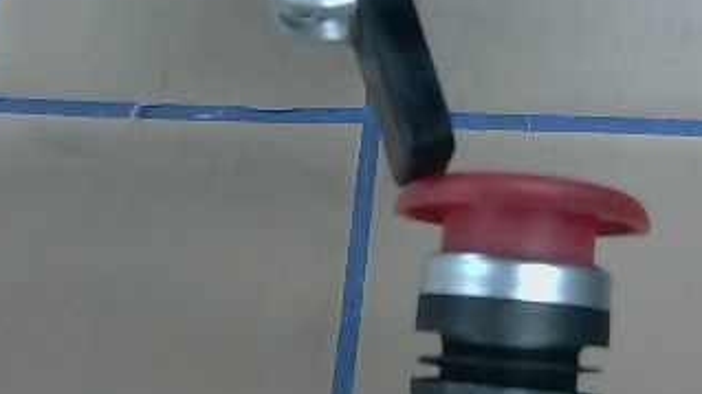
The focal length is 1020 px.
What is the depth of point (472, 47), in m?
0.57
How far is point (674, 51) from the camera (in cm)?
56.4
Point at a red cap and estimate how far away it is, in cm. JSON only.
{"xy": [509, 216], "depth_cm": 14.3}
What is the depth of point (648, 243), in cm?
51.5
